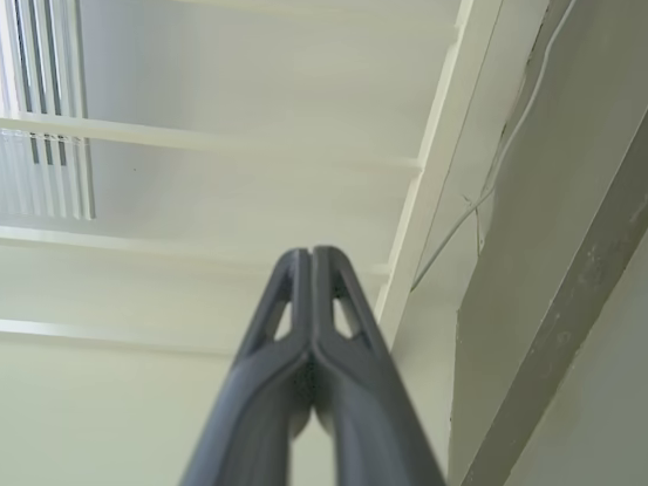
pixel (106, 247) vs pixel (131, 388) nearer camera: pixel (106, 247)
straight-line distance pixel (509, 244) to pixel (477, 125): 22.5 cm
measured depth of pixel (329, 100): 100.4 cm
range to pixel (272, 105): 100.4 cm
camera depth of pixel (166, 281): 103.9 cm
